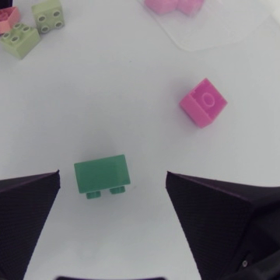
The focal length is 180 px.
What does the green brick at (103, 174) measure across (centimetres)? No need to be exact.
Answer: Something like 2 centimetres.
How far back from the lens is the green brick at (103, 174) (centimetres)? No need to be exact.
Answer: The depth is 10 centimetres.
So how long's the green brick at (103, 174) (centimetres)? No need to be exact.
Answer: around 3 centimetres
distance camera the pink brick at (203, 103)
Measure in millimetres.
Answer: It's roughly 136 millimetres from the lens.
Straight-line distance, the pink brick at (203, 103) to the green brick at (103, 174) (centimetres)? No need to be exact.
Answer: Roughly 10 centimetres.
